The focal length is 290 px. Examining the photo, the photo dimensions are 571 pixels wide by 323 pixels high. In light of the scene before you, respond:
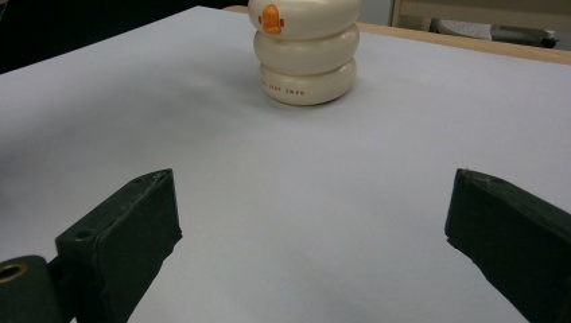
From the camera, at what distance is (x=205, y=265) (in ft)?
0.568

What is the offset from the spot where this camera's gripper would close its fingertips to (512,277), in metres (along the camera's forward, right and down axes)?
(-0.041, 0.047, 0.022)

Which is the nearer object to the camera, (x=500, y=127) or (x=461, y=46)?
(x=500, y=127)

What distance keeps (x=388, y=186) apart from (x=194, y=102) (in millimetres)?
220

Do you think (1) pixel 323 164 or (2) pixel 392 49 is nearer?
(1) pixel 323 164

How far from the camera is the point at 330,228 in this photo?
0.606 ft

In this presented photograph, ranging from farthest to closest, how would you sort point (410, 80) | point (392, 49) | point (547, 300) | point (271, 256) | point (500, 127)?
point (392, 49)
point (410, 80)
point (500, 127)
point (271, 256)
point (547, 300)

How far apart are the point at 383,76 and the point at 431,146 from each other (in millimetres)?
125

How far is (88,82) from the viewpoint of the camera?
384 mm

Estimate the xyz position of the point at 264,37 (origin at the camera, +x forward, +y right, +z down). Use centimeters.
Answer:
(26.1, -1.8, -11.1)

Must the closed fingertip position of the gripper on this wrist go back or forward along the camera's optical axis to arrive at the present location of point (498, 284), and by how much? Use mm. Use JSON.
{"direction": "back", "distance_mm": 37}

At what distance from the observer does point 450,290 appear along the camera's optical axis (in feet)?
0.493

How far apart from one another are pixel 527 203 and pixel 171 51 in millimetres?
470

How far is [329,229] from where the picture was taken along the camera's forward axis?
184 millimetres

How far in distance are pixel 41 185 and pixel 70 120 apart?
10.3 cm

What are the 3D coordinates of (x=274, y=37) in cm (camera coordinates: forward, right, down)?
(24.8, -0.9, -10.5)

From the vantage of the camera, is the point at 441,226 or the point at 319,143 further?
the point at 319,143

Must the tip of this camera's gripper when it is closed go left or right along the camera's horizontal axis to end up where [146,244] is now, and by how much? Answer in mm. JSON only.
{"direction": "left", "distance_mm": 42}

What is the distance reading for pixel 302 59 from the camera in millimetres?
255

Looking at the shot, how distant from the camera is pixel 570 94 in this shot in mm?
267

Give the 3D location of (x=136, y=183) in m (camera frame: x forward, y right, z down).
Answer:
(0.077, -0.039, 0.006)

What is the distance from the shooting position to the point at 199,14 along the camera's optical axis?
581mm

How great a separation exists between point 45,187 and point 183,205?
0.415ft

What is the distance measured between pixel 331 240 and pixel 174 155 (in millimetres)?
155

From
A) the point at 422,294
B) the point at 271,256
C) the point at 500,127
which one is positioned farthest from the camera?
the point at 500,127

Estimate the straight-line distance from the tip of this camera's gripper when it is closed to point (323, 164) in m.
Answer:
0.118

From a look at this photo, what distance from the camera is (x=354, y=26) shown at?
0.268 meters
